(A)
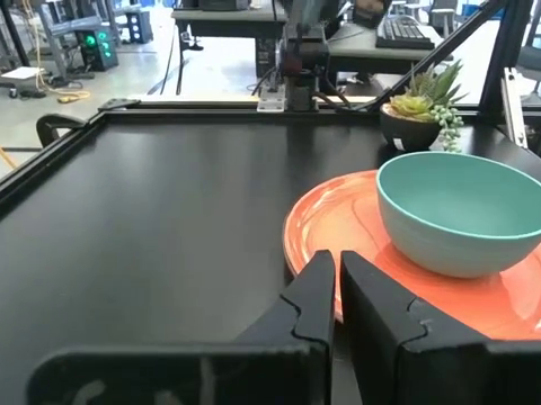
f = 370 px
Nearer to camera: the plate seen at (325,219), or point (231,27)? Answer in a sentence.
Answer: The plate seen at (325,219) is nearer the lens.
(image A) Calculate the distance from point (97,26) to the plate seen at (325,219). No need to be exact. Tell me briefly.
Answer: Close to 478 centimetres.
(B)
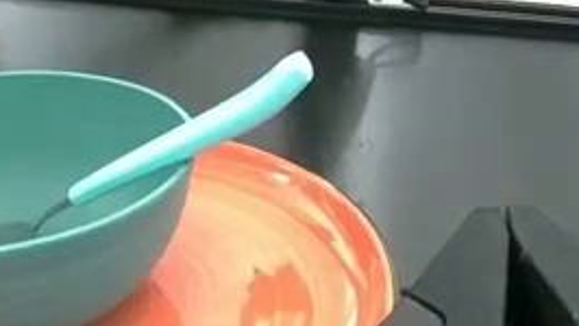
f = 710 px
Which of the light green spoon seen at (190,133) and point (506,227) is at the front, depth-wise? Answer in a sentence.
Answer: Point (506,227) is closer.
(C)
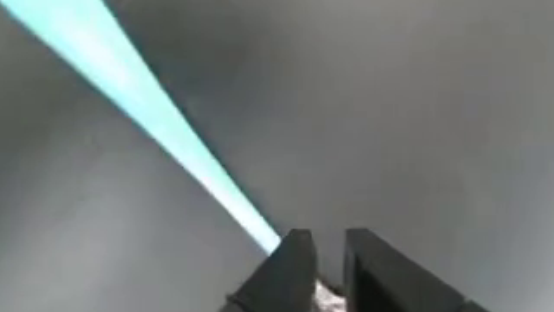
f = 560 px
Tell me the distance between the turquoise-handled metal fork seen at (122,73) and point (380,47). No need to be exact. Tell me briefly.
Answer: Somewhere around 7 centimetres.
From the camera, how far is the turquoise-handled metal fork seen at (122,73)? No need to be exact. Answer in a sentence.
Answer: It's about 15 centimetres away.
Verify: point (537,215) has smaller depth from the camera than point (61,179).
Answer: No.
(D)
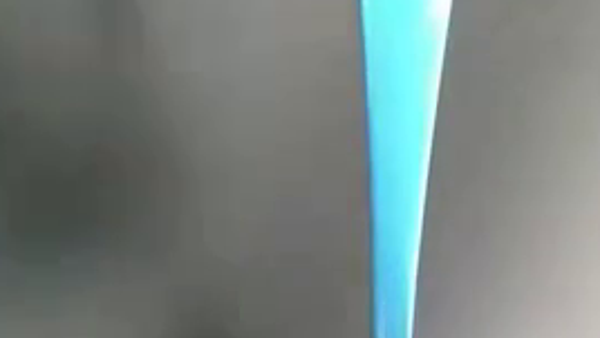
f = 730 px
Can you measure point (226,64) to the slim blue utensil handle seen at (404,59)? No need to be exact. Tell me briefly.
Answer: 7 centimetres or so.
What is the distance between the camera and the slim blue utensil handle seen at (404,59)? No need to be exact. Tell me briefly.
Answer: Roughly 8 centimetres.
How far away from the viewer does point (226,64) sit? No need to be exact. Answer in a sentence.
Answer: It's about 15 centimetres away.
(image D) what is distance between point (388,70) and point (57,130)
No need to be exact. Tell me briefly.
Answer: Estimated: 7 centimetres.
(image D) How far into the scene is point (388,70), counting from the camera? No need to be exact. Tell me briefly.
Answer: About 8 centimetres from the camera.
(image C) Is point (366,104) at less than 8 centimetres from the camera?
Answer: No.
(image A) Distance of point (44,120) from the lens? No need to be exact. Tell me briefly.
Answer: Looks like 62 centimetres.
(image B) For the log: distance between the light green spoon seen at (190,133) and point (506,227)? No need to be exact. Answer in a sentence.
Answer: I get 19 centimetres.
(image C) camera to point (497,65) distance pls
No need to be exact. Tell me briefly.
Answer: Roughly 18 centimetres from the viewpoint.
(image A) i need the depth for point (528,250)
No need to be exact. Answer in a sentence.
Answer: That's 25 centimetres.
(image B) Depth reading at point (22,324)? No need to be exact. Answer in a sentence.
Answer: The camera is 26 centimetres from point (22,324).
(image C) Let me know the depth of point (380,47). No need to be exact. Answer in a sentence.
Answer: That's 16 centimetres.
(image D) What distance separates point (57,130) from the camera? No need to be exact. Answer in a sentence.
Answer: Its depth is about 13 centimetres.
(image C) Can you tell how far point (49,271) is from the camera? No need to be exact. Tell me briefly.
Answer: 16 centimetres from the camera.
